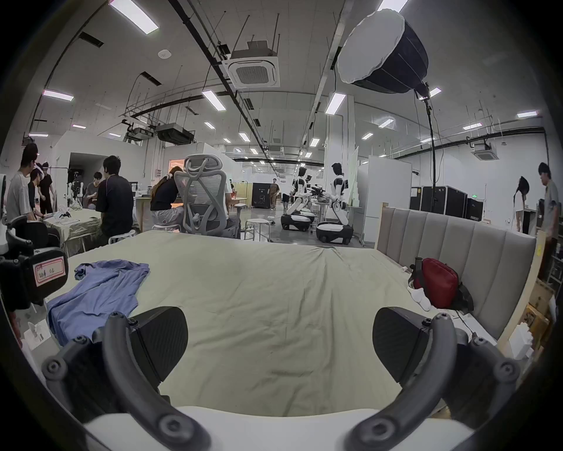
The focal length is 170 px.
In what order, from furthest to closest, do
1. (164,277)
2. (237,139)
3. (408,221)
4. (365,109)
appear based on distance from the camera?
(237,139) → (365,109) → (408,221) → (164,277)

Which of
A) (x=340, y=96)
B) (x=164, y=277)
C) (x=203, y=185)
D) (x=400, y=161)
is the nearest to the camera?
(x=164, y=277)

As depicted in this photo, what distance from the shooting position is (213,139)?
6.809 meters

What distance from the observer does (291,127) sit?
6898 millimetres

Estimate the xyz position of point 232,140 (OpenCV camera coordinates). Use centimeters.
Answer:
(-235.2, -407.8, 708.2)

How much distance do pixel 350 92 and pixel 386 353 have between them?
6949 mm

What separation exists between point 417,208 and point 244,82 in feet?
16.905

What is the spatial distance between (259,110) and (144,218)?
20.760 feet

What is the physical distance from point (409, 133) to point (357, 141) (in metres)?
2.831

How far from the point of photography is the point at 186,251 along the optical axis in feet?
2.934

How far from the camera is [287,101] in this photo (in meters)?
5.493

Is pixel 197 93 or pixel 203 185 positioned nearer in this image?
pixel 203 185

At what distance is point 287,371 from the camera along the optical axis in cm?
26.9

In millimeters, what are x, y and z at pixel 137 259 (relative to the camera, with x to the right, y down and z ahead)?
(-768, 179, 662)

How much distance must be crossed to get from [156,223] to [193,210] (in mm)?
626

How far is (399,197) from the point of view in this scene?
8.996 ft

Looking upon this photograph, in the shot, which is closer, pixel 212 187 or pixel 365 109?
pixel 212 187

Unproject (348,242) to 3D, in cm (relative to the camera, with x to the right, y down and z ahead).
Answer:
(126.1, 30.5, 297.0)

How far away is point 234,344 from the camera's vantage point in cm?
33.2

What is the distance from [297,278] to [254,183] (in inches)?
279.76

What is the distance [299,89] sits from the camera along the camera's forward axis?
182.72 inches

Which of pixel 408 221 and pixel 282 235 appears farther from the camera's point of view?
pixel 282 235

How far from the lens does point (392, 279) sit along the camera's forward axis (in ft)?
2.245
